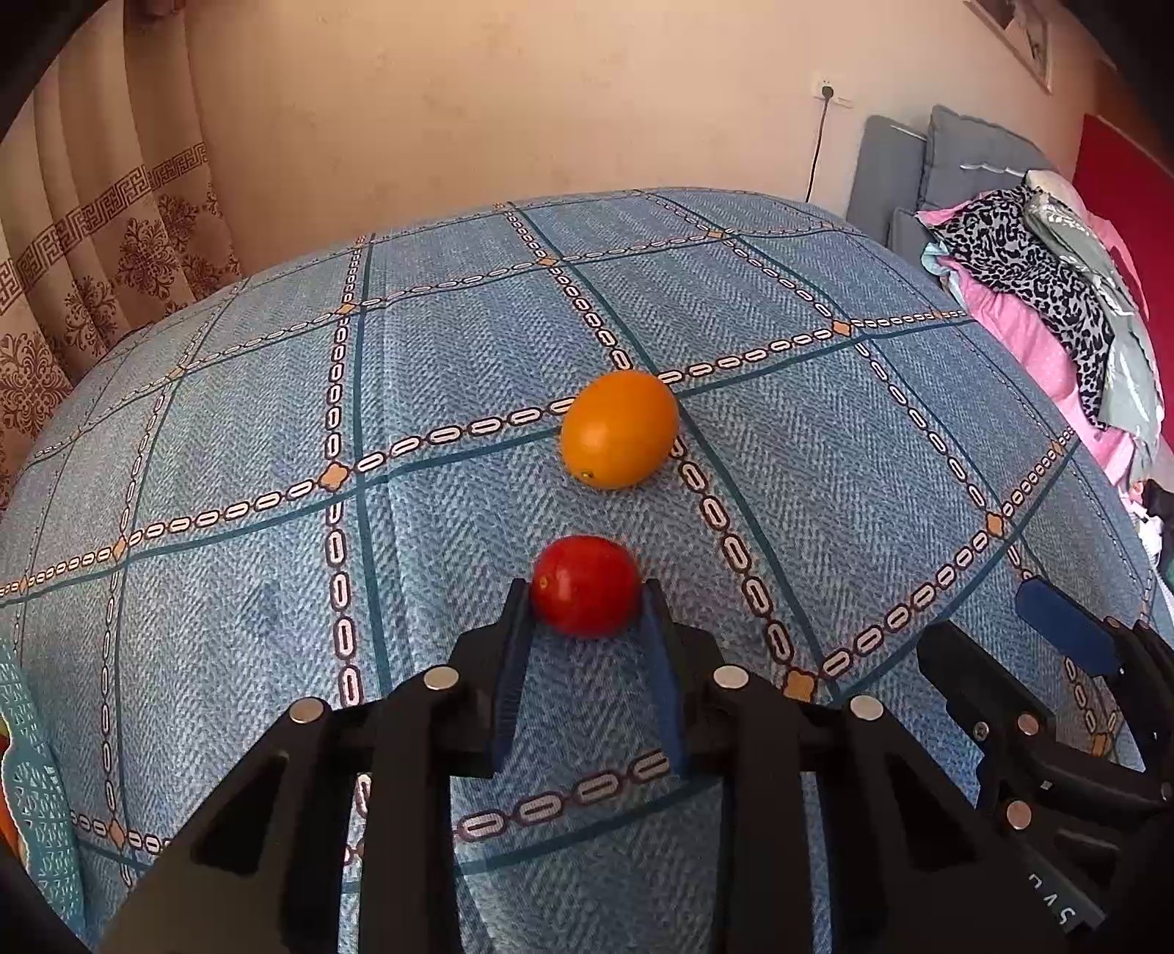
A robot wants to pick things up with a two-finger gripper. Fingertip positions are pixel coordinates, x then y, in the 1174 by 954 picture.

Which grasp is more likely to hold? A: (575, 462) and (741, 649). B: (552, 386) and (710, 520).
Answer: B

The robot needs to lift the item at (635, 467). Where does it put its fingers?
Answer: [[563, 401], [688, 500]]

